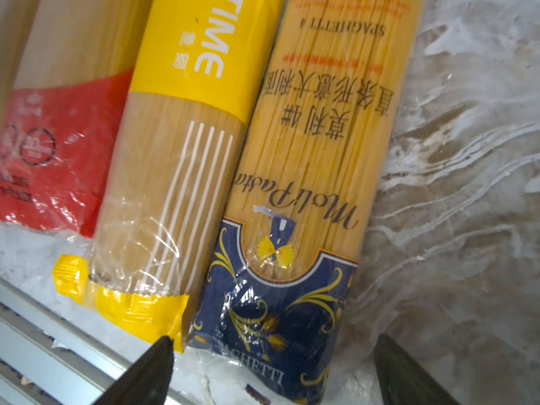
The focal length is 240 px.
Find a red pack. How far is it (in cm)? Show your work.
Location: (49, 165)
Endpoints: (34, 228), (68, 86)
Size in pixels = √((68 − 34)² + (228 − 86)²) = 146 px
True size ≈ 8.2 cm
Distance = focal length × true size / size in pixels = 240 × 8.2 / 146 = 13.5 cm
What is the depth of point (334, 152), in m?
0.118
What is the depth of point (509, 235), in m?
0.130
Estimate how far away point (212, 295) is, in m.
0.125
